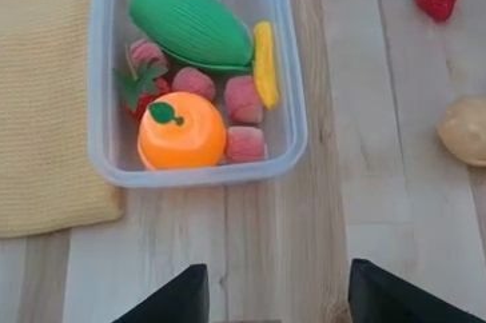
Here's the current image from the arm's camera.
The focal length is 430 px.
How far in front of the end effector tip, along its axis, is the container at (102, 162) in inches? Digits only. 5.2
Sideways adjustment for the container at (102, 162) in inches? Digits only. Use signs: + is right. -3.3
